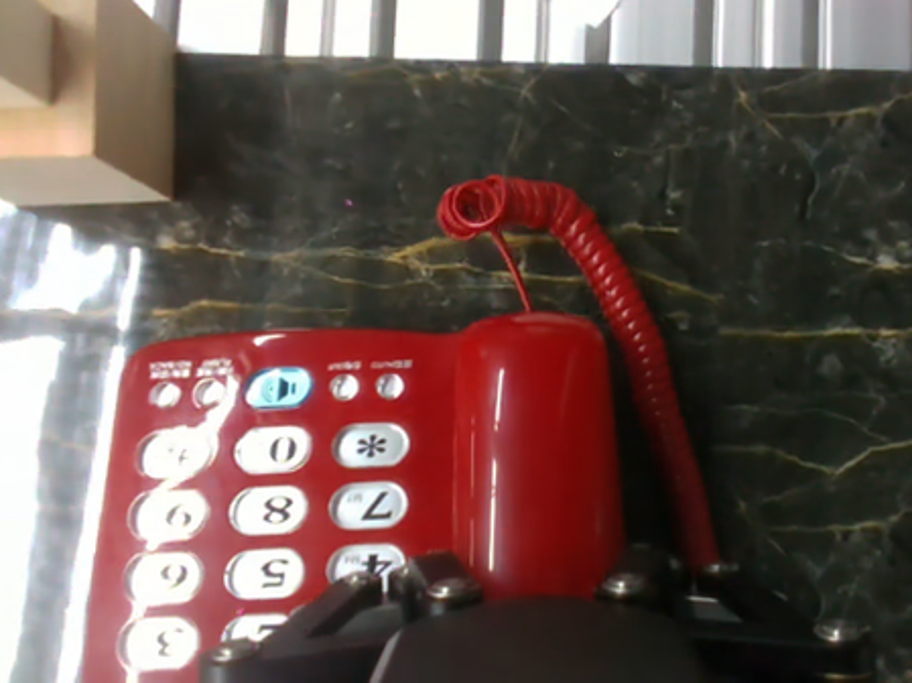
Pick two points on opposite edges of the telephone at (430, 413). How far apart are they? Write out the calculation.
Physical size: about 18.0 cm
Edge pixels: (106, 488), (665, 359)
Size in the image = sqrt((665 - 106)^2 + (488 - 359)^2) = 574 px
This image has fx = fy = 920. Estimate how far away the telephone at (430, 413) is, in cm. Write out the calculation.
Depth = focal length * physical size / size in the image = 920 * 18.0 / 574 = 28.9 cm
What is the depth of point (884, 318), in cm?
32.3
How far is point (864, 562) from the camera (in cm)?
31.2
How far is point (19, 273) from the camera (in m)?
0.322
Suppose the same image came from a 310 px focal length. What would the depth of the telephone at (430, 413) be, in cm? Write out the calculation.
Depth = focal length * physical size / size in the image = 310 * 18.0 / 574 = 9.7 cm
